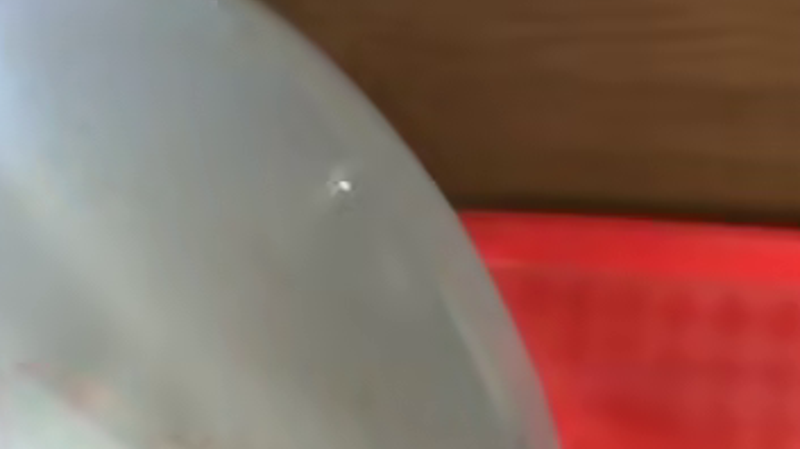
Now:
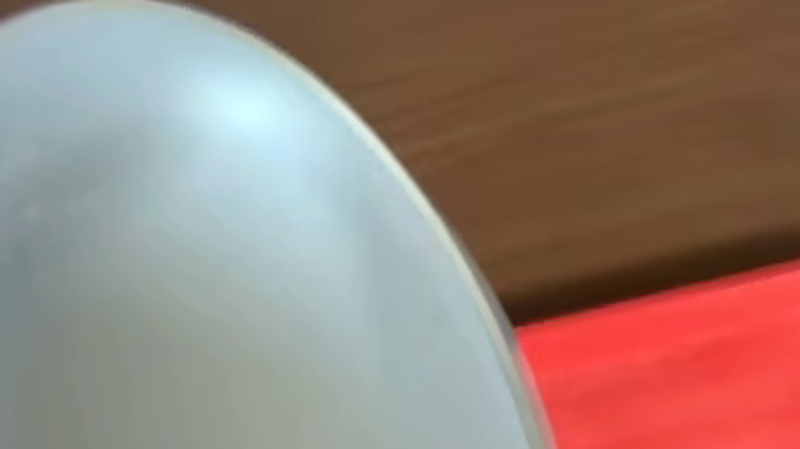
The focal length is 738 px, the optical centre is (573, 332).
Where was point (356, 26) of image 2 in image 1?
out of view
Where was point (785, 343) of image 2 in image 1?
out of view
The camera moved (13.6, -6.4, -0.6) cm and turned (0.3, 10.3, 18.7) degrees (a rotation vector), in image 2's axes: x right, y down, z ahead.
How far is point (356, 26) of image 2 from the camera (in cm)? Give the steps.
In image 1: out of view, so can't triangulate
Estimated depth ≈ 26.6 cm
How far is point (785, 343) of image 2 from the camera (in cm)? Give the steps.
In image 1: out of view, so can't triangulate
Estimated depth ≈ 24.3 cm
